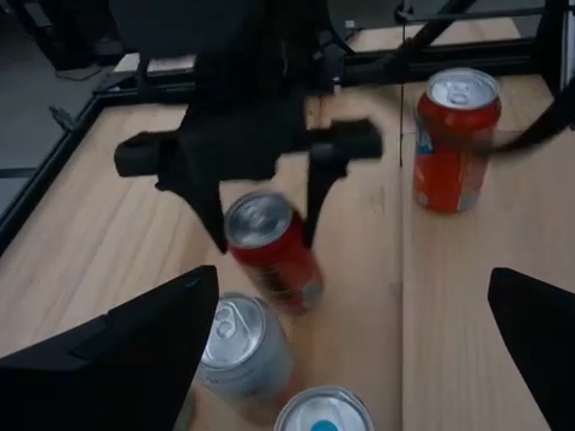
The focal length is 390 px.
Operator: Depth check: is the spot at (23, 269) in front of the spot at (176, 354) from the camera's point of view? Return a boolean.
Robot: false
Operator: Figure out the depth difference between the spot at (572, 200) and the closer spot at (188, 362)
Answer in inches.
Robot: 10.4
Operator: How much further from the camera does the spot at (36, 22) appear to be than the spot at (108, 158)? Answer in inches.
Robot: 79.5
